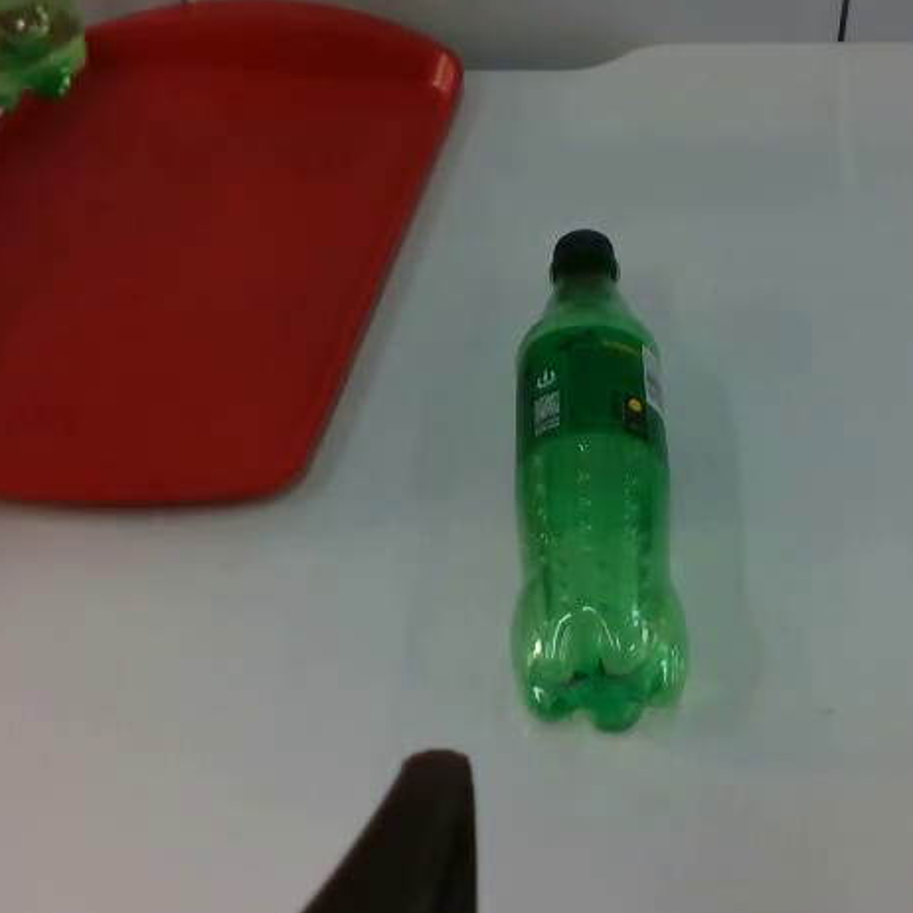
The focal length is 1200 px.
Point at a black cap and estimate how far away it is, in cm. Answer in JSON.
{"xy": [581, 251], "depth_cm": 54.7}
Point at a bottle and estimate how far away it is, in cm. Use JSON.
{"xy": [599, 625], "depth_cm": 41.8}
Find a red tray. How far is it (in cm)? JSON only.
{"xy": [139, 281], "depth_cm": 61.4}
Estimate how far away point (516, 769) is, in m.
0.428
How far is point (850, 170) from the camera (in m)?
0.638
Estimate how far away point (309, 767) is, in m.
0.434
